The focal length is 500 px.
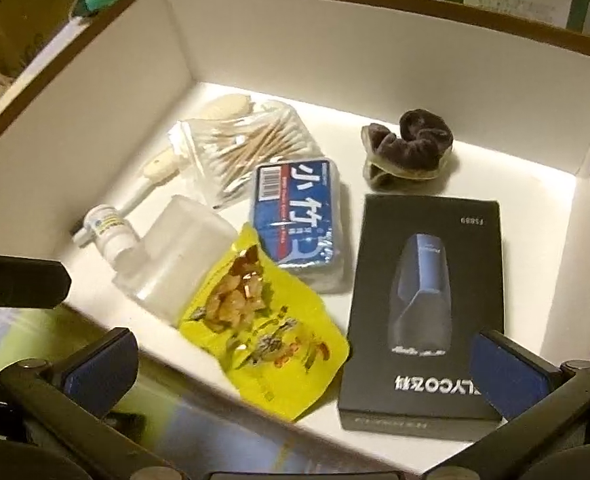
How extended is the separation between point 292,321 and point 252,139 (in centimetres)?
14.5

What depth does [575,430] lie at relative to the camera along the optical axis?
7.0 cm

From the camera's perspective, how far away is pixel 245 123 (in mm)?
339

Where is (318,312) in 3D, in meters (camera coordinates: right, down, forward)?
(0.011, 0.035, 0.242)

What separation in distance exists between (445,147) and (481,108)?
0.037m

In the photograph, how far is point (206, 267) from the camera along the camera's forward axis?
0.304m

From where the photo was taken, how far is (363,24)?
29.5cm

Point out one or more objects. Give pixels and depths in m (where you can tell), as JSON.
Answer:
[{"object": "dark scrunchie", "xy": [406, 146], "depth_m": 0.297}, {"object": "clear plastic cup", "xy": [176, 259]}, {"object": "yellow snack packet", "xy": [264, 333], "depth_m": 0.258}, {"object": "blue tissue pack", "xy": [301, 214], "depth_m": 0.293}, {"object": "black shaver box", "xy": [424, 305], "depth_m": 0.236}, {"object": "small white bottle", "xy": [108, 231], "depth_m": 0.318}]

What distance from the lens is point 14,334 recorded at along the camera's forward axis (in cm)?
30.2

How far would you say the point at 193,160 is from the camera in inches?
13.49

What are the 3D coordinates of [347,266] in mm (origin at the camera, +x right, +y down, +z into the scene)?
(31, 16, 299)

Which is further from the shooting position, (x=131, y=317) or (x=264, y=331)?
(x=131, y=317)

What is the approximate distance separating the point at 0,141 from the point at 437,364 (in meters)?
0.276

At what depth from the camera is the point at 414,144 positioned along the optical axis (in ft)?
0.981

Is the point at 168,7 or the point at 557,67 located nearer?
the point at 557,67

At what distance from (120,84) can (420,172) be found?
0.225 metres

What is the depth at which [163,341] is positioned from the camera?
295mm

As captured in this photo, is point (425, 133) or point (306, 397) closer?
point (306, 397)
